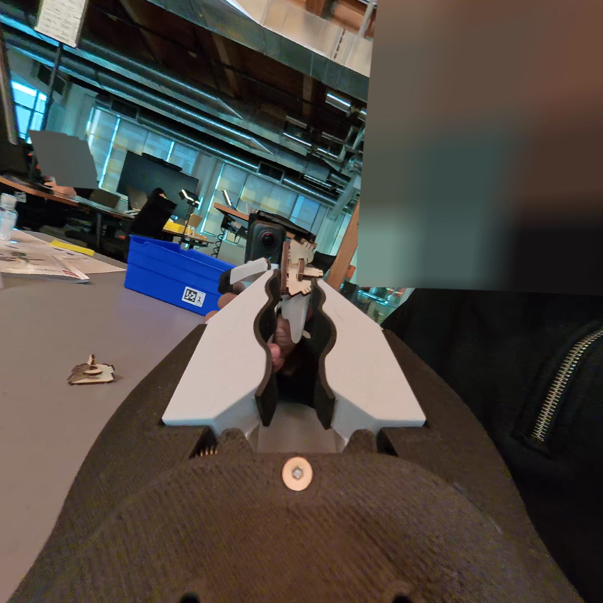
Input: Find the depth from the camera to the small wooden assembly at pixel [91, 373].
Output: I'd say 22.2 centimetres.
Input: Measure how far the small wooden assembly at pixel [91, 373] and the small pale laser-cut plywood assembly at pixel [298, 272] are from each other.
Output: Roughly 21.7 centimetres in a straight line.
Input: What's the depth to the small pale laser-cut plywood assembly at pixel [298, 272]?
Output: It's roughly 13.6 centimetres from the lens.
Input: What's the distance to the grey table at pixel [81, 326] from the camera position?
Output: The depth is 30.4 centimetres.
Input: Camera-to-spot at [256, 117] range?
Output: 426.0 centimetres from the camera.
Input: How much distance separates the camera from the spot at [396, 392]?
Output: About 7.1 centimetres from the camera.
